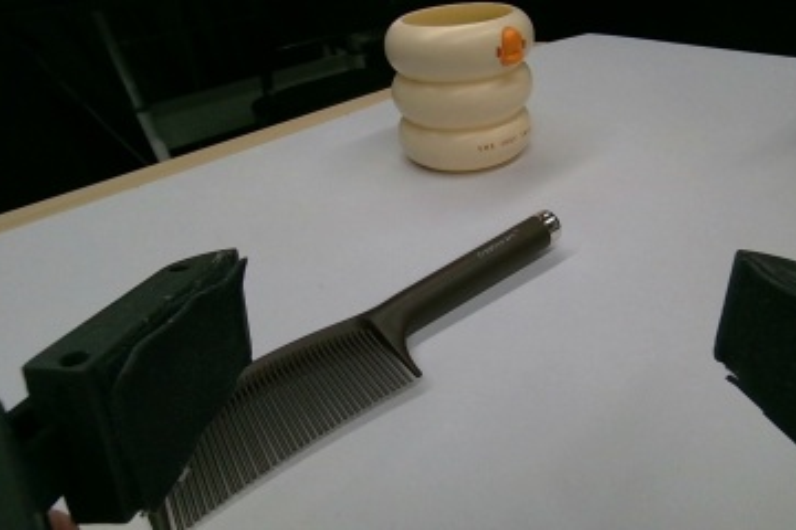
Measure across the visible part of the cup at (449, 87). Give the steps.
True size ≈ 9.7 cm
Edges: (392, 87), (531, 87)
Apparent size = 531 − 392 = 139 px
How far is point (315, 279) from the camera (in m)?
0.266
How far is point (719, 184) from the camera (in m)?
0.314
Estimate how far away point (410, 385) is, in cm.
20.2
